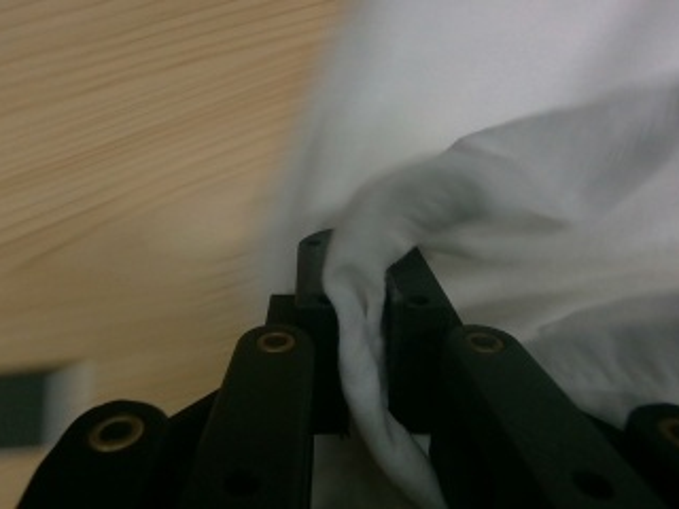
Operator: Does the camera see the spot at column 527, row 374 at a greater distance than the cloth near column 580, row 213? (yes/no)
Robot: No
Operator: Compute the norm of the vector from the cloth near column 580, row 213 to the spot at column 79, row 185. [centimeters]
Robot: 14.0 centimeters
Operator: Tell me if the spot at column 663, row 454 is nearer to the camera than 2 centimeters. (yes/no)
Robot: No
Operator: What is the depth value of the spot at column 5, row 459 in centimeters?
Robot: 11.3 centimeters
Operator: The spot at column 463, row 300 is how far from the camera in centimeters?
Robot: 10.9 centimeters
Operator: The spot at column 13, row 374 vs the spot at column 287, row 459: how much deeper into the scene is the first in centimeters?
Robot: 6.8 centimeters
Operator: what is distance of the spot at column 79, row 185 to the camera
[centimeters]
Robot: 13.5 centimeters
